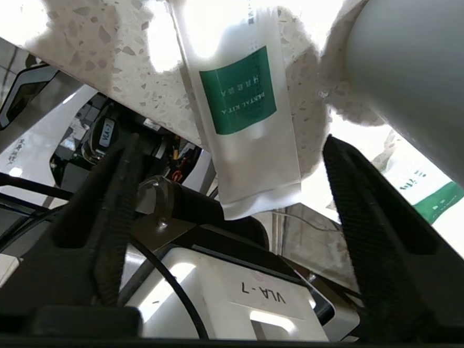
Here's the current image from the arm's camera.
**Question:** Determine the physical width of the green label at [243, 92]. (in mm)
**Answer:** approximately 26 millimeters

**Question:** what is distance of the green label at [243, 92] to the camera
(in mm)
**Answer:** approximately 128 millimeters

